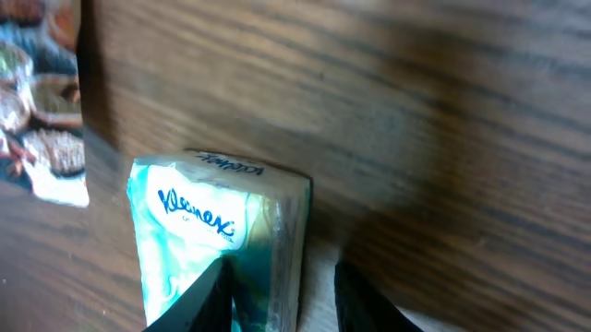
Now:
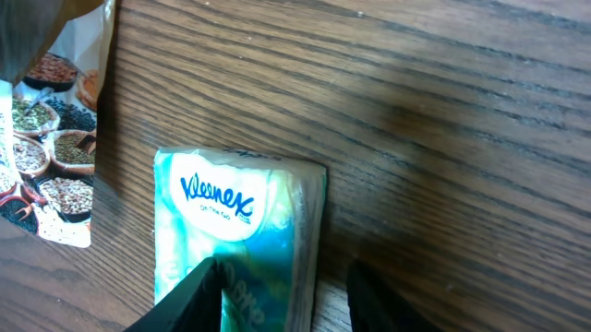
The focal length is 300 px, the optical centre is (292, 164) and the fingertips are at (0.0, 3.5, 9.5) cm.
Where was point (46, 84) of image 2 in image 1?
[8, 18]
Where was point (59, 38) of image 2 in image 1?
out of view
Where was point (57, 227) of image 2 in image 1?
[51, 184]
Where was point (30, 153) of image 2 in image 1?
[6, 102]
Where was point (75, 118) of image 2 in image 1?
[51, 61]
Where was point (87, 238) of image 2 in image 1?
[85, 195]
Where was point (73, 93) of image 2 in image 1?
[44, 31]
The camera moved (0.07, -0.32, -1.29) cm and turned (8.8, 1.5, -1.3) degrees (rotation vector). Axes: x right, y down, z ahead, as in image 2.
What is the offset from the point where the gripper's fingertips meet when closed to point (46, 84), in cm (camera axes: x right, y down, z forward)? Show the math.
Same point in image 1: (8, 18)
Lens distortion: small
With the camera's turn undone = (8, 18) rotated by (-8.8, -1.5, 1.3) degrees = (14, 63)
Disparity in x = 14 - 46 = -32 px
Pixels from centre = 14 - 292 = -278 px
Depth = (focal length * move right - pixels from centre * move ahead) / disparity = (300 * 0.07 - (-278) * (-1.29)) / (-32) = (21 - 358.62) / (-32) = -337.62 / (-32) = 10.6 cm
Right of the camera = (x - centre x) * depth / focal length = (46 - 292) * 10.6 / 300 = -8.7 cm
Down from the camera = (y - centre y) * depth / focal length = (84 - 164) * 10.6 / 300 = -2.8 cm
From the fingertips = (right, down, depth) - fingertips = (-8.7, -2.8, 10.6) - (0.0, 3.5, 9.5) = (-8.7, -6.3, 1.1) cm
Would closing now pinch that exact spot? no
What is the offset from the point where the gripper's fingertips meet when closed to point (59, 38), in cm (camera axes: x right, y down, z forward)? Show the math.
Same point in image 1: out of view, so can't triangulate
Depth by eye ~ 11.0 cm
Right of the camera ~ -8.7 cm
Down from the camera ~ -4.7 cm
From the fingertips = (right, down, depth) - fingertips = (-8.7, -4.7, 11.0) - (0.0, 3.5, 9.5) = (-8.7, -8.2, 1.5) cm
Would closing now pinch that exact spot? no
